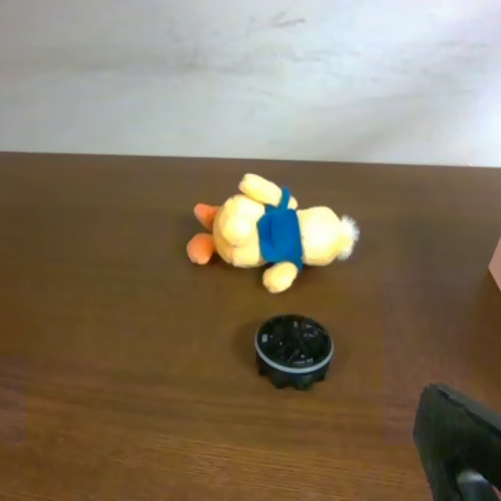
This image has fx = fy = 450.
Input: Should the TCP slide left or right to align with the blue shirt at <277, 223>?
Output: Right, that's it.
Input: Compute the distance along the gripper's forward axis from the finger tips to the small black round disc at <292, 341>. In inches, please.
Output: 7.0 inches or so.
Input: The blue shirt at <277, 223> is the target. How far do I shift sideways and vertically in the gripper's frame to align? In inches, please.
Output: It's 2.3 inches right and 2.8 inches down in the gripper's frame.
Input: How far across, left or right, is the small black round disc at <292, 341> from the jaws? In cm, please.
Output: About 5.8 centimeters right.
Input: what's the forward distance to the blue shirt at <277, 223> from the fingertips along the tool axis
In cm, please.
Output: Roughly 27.4 centimeters.
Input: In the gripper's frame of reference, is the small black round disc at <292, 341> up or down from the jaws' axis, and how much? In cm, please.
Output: You'd move 11.7 centimeters down.
